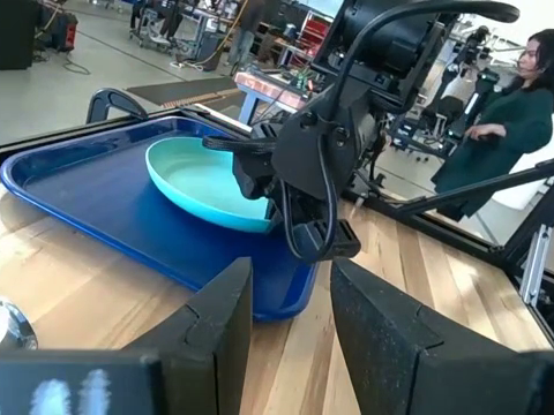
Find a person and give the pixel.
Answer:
[509, 110]

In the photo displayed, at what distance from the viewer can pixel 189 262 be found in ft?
1.28

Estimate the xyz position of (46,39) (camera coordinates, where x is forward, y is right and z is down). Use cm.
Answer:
(383.1, -243.5, -177.6)

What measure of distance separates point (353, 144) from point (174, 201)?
250 mm

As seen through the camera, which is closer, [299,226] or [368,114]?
[368,114]

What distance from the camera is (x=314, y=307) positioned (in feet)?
1.35

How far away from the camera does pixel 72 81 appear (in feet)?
11.16

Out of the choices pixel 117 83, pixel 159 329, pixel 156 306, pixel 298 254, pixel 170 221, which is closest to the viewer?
pixel 159 329

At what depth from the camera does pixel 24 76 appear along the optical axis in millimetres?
3060

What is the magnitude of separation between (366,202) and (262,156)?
1.504ft

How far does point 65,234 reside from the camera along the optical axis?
0.36 m

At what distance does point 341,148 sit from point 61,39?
15.540 ft

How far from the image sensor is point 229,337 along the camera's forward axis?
6.7cm

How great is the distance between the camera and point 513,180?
695 mm

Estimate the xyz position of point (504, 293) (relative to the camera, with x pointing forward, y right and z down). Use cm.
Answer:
(65.0, 39.0, 14.8)

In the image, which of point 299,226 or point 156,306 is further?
point 299,226

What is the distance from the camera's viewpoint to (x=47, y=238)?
1.123 ft
